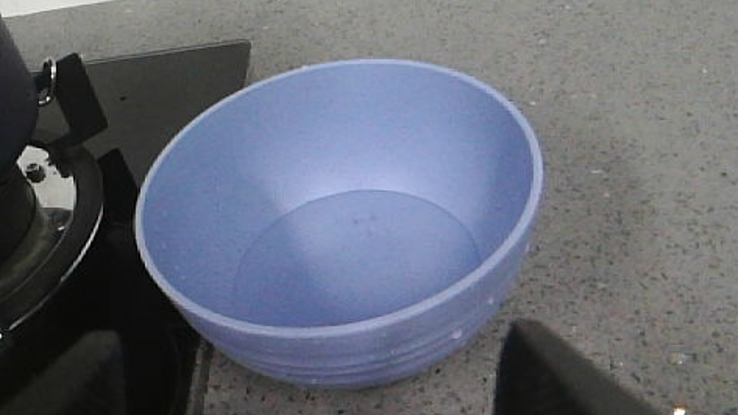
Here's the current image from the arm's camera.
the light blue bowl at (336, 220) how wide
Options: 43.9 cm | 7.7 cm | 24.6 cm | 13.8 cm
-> 13.8 cm
